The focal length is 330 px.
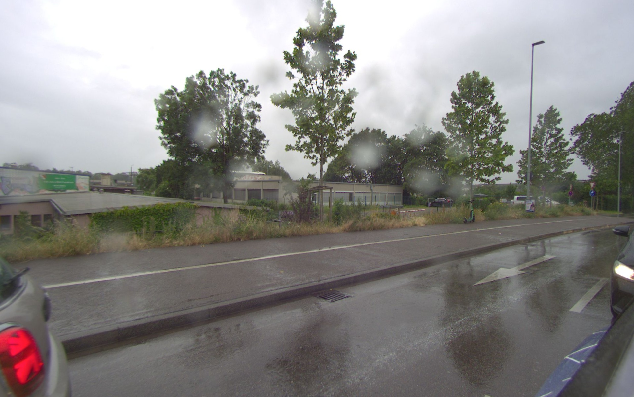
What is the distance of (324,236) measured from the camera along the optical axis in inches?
396

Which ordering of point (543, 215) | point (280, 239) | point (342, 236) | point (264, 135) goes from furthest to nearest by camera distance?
point (264, 135) > point (543, 215) > point (342, 236) > point (280, 239)

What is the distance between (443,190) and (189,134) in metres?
48.4

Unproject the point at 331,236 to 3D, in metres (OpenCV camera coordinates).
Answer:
(0.58, 1.25, 10.15)

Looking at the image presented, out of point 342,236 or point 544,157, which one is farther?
point 544,157

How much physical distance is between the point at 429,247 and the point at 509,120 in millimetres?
14603

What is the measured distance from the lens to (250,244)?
8.29 m

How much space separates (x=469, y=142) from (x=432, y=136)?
46.5m

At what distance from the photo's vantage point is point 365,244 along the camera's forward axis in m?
8.91

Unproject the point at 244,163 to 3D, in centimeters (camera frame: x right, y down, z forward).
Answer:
(-879, -382, 4226)

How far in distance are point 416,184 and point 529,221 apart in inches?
1736

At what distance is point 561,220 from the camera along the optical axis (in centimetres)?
2057

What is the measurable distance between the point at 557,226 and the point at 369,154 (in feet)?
204

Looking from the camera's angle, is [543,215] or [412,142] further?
[412,142]

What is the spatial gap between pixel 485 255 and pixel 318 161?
6.86 metres

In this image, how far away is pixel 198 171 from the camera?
3273cm

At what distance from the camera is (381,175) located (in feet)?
237

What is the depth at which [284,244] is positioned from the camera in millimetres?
8462

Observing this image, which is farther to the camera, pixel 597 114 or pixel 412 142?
pixel 412 142

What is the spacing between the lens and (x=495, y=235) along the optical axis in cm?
1227

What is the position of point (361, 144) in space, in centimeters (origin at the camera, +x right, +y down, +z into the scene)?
(1101, -1076, 7363)

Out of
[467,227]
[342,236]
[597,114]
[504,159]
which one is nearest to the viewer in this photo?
[342,236]

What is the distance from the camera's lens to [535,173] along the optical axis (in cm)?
2757
